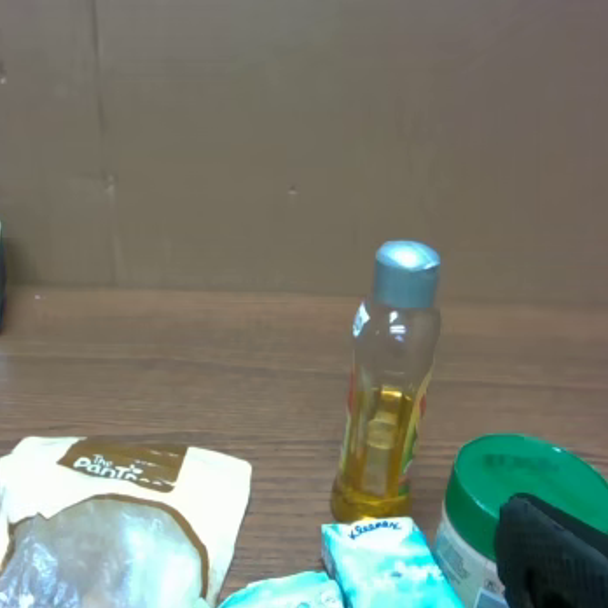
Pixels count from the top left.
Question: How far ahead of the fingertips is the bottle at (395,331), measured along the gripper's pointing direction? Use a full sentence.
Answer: The bottle at (395,331) lies ahead of the gripper tips, along the gripper axis, by 17.8 cm.

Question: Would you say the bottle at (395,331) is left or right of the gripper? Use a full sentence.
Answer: Horizontally, the bottle at (395,331) is offset from the gripper to the right.

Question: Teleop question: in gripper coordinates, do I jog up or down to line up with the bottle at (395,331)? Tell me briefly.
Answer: Move the gripper down.

